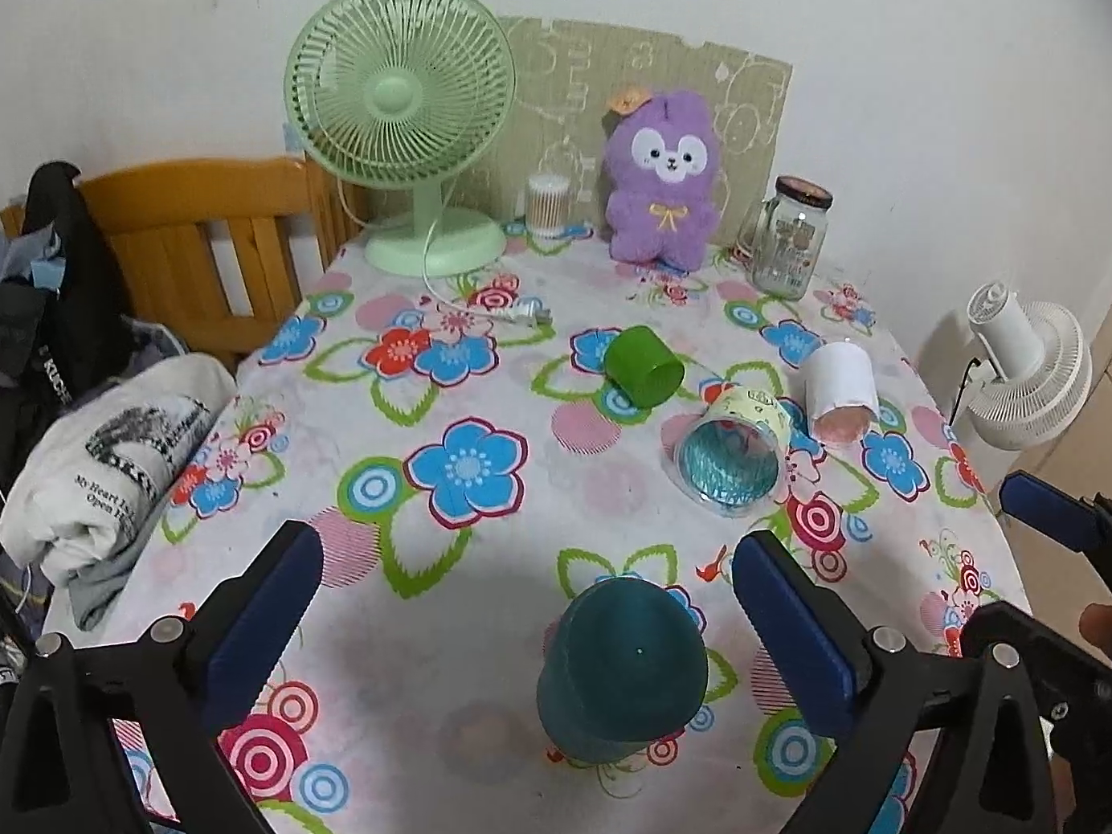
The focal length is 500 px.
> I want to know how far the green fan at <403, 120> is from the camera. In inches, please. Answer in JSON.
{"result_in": 15.0}
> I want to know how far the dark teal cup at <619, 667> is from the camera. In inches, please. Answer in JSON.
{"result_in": 5.6}
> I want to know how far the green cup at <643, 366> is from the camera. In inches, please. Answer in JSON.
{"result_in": 14.3}
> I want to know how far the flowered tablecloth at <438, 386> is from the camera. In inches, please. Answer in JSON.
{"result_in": 15.7}
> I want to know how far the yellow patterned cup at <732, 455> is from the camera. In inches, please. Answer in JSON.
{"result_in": 13.8}
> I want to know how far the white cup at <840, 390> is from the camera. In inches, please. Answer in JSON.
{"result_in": 13.0}
